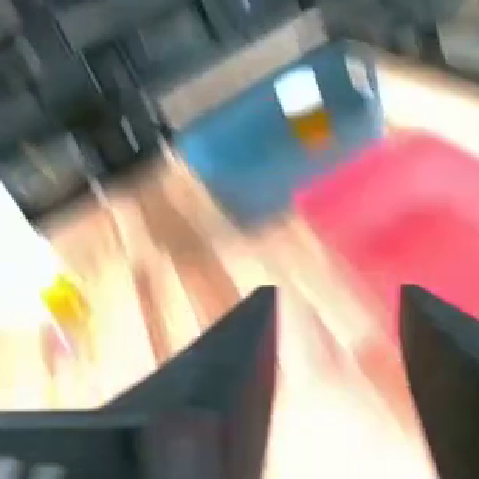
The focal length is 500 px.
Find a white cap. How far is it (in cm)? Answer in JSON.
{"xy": [295, 86], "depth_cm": 54.1}
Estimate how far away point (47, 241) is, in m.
0.600
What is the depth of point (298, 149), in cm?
57.2
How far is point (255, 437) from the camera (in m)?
0.078
